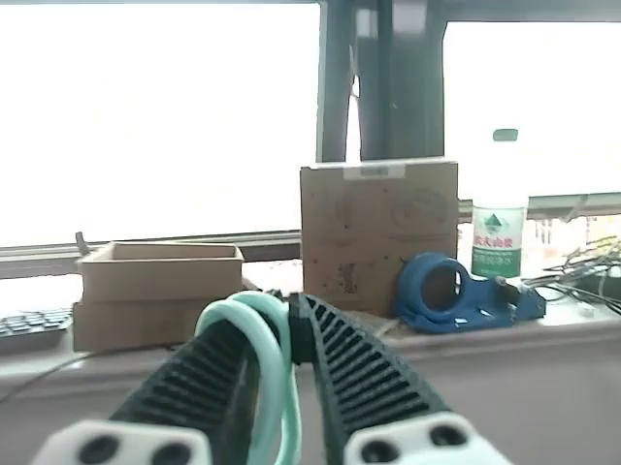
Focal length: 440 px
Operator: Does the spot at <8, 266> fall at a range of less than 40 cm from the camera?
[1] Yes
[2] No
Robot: 2
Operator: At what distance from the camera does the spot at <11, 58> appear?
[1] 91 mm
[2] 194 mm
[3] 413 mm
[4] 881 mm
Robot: 4
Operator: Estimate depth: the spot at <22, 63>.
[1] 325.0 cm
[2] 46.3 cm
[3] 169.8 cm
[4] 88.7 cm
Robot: 4
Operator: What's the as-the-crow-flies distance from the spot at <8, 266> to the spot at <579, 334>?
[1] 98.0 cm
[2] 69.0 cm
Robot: 1
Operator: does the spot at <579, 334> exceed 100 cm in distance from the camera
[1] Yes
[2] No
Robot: 2
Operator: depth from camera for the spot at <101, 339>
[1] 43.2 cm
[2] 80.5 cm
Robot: 1
